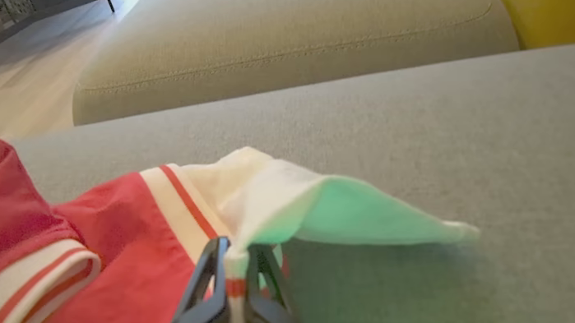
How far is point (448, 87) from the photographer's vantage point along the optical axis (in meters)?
0.27

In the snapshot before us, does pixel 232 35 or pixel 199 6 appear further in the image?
pixel 199 6

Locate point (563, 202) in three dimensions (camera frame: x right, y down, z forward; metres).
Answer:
(0.113, 0.017, 0.182)

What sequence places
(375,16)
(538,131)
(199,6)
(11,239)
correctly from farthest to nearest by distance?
(199,6), (375,16), (538,131), (11,239)

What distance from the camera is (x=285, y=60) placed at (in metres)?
0.47

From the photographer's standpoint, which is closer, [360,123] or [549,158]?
[549,158]

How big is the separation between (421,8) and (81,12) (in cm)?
205.5

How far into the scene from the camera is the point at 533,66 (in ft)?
0.89

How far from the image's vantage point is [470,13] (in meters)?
0.44

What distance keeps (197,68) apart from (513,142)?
36.3 centimetres

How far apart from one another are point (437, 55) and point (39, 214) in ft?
1.34

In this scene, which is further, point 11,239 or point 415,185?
point 415,185

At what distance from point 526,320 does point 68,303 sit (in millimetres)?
156

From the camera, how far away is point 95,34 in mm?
1686

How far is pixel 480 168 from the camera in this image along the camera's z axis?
0.672ft

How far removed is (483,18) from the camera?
17.09 inches

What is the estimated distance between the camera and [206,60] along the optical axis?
488mm

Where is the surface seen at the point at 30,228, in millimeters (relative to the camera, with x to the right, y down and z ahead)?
(-95, 25, 139)

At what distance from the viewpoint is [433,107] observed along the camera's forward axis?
25.3cm

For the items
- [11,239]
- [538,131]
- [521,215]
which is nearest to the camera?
[11,239]

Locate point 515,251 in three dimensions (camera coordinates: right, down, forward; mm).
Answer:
(86, 35, 167)

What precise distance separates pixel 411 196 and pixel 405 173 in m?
0.02

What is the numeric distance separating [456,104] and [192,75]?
0.33 meters
